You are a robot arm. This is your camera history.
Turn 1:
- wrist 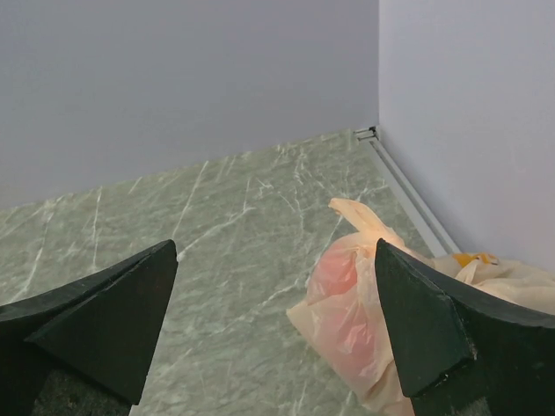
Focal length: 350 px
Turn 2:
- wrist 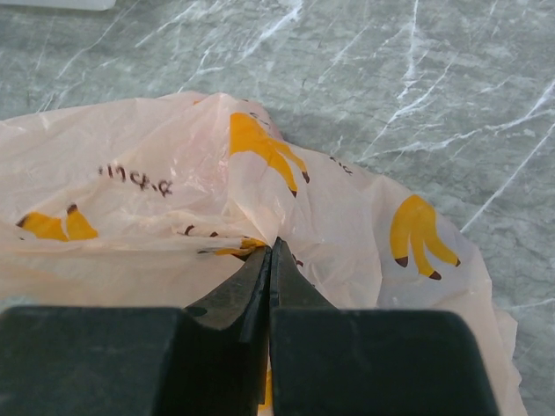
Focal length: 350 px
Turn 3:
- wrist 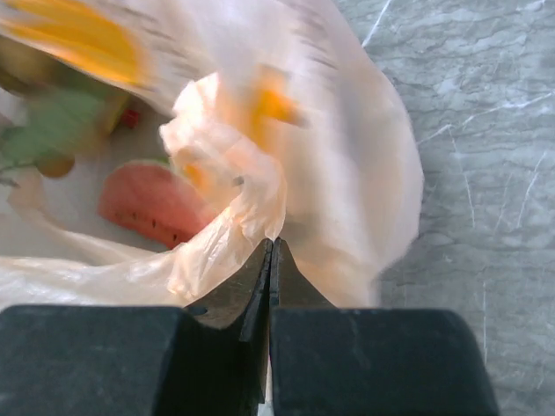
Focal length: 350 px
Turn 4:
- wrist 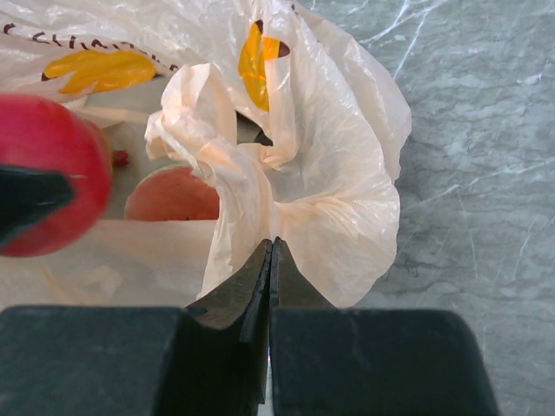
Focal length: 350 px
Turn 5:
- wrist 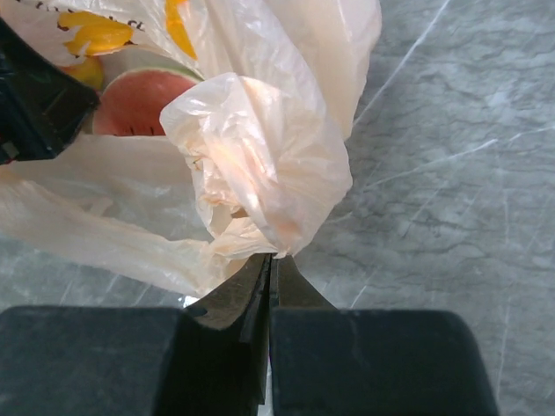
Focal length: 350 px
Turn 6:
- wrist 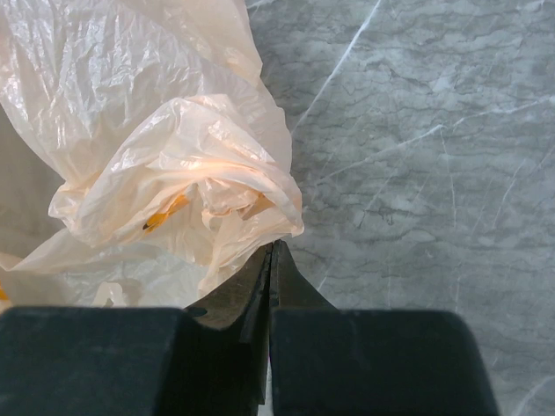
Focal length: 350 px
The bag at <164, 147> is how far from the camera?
approx. 14.5 centimeters

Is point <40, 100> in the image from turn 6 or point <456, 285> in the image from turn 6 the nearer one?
point <40, 100> in the image from turn 6

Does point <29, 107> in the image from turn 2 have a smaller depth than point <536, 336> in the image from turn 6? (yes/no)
no

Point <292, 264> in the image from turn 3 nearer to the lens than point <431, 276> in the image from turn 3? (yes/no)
yes

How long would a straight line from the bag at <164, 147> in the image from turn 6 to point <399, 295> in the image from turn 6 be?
approx. 17.3 centimeters

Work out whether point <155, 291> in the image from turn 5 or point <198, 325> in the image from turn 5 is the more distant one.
point <155, 291> in the image from turn 5

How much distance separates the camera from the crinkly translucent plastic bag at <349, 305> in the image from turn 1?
approx. 34.4 centimeters

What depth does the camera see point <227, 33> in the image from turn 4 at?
approx. 16.4 centimeters

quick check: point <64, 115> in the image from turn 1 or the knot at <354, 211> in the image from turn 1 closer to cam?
the knot at <354, 211> in the image from turn 1

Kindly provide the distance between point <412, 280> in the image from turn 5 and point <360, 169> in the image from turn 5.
approx. 8.3 centimeters

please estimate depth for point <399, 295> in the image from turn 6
approx. 22.6 centimeters

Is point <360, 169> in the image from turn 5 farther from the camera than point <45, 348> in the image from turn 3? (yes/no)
yes

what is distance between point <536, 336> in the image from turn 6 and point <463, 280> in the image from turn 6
approx. 5.3 centimeters

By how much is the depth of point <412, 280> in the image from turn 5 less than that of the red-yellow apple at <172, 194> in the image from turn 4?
4.0 centimeters

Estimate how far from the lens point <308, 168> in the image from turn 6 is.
approx. 24.6 centimeters

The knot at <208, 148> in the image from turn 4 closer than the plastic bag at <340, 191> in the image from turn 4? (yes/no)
yes

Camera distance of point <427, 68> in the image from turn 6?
approx. 23.4 centimeters

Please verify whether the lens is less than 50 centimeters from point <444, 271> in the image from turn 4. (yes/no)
yes

